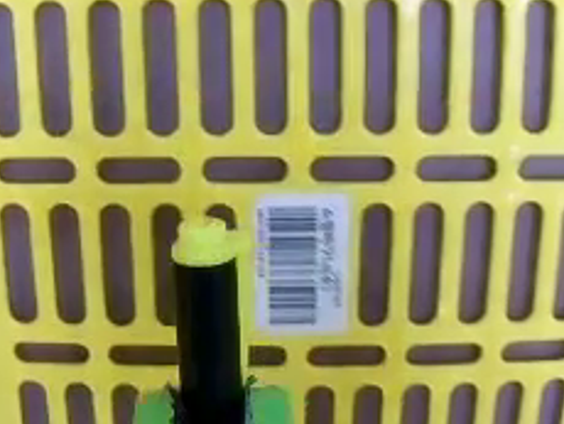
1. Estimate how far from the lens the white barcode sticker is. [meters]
~0.229 metres.
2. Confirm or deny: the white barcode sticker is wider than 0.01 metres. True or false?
True.
